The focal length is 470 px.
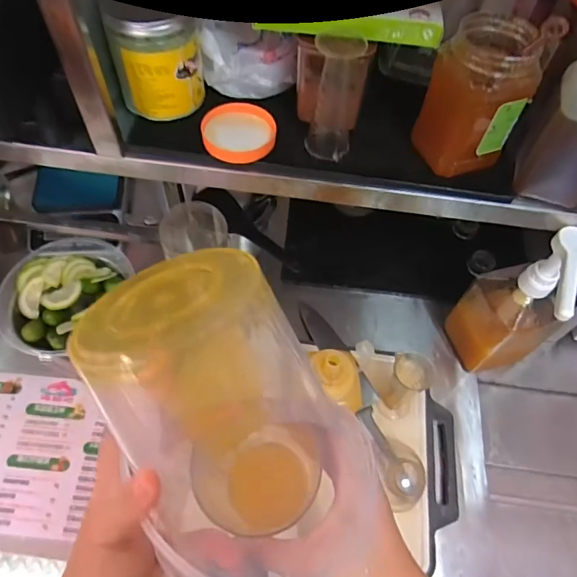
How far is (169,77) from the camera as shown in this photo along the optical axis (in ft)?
1.69

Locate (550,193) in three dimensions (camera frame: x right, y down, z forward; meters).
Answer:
(0.293, -0.107, 0.527)

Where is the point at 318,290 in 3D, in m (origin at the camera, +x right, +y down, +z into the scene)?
(0.052, 0.003, 0.811)

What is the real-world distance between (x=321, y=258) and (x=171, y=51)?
1.406 feet

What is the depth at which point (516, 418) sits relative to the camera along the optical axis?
2.746 ft

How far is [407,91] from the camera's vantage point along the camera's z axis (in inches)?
25.03

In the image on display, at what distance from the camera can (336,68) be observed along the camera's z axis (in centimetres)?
47.7

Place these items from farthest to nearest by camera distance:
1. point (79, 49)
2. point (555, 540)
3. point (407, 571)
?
point (555, 540), point (79, 49), point (407, 571)

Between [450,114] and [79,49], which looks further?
[450,114]

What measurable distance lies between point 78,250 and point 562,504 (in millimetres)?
747

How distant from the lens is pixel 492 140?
504mm

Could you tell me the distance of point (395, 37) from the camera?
18.88 inches

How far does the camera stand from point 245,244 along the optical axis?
79.0cm

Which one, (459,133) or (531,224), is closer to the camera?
(459,133)

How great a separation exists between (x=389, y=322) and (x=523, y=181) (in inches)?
13.16

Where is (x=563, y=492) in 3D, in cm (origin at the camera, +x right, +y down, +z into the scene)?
(38.8, 28.8, 66.6)

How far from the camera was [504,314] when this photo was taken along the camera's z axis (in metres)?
0.64

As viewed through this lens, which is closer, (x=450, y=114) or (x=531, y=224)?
(x=450, y=114)

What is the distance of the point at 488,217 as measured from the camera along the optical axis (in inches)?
21.93

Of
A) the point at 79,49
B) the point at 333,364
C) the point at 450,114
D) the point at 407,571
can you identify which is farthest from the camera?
the point at 333,364

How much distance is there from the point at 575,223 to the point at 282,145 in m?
0.35

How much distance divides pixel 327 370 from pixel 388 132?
0.31 m

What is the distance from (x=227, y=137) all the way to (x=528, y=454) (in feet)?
2.40
